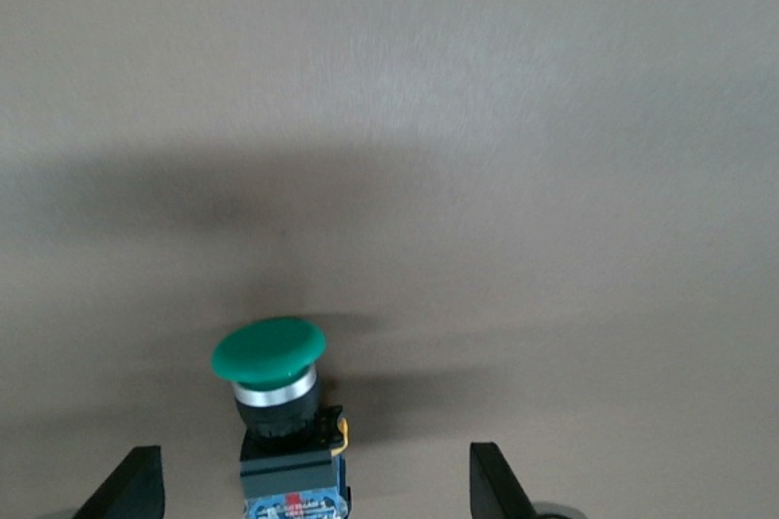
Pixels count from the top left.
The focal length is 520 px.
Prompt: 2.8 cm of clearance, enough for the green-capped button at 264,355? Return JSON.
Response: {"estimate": false}

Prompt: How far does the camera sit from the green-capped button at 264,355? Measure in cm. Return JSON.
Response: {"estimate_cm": 17.1}

